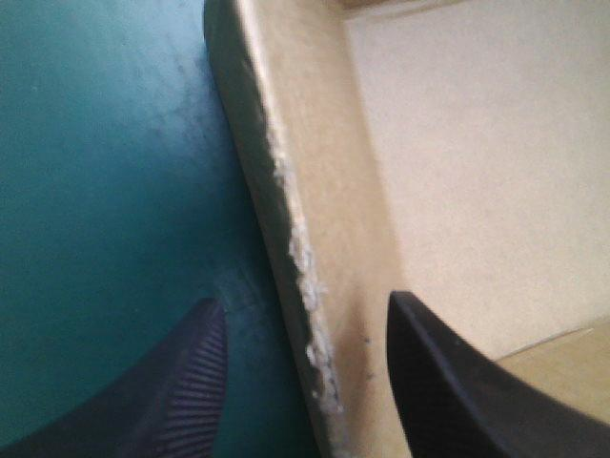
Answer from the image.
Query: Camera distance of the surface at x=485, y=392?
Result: About 7.4 cm from the camera.
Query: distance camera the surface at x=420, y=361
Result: It's about 9.2 cm away.
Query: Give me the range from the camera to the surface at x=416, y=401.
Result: Its depth is about 9.6 cm.
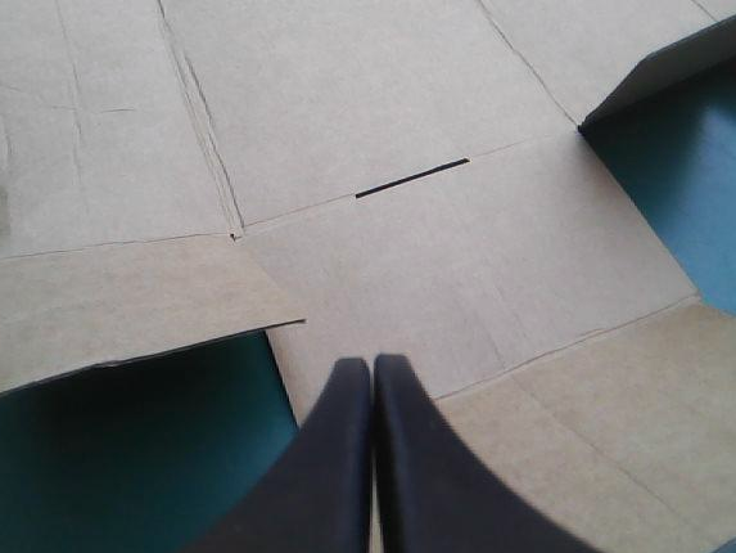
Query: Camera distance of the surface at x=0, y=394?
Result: About 16.9 cm from the camera.
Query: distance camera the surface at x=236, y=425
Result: It's about 24.4 cm away.
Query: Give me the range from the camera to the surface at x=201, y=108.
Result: Its depth is about 31.9 cm.
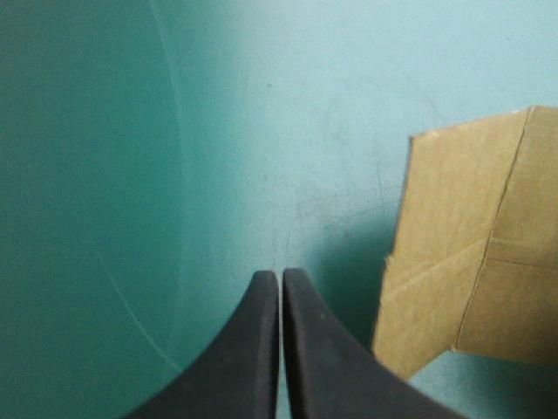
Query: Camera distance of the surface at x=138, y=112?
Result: About 33.7 cm from the camera.
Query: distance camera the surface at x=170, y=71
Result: It's about 35.0 cm away.
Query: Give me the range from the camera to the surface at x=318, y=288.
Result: Its depth is about 31.5 cm.
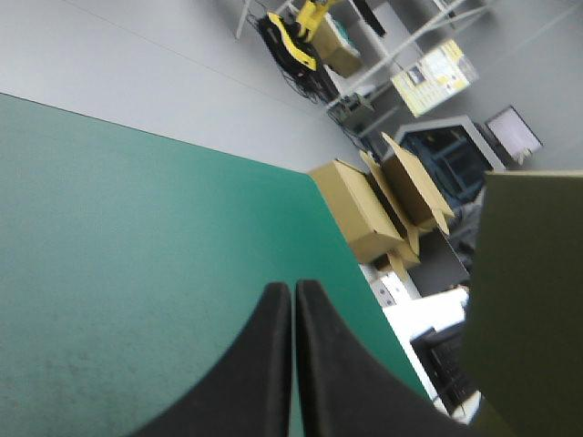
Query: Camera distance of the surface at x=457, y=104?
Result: About 376.7 cm from the camera.
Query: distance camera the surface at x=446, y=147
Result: It's about 375.1 cm away.
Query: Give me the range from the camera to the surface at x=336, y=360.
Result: Its depth is about 7.9 cm.
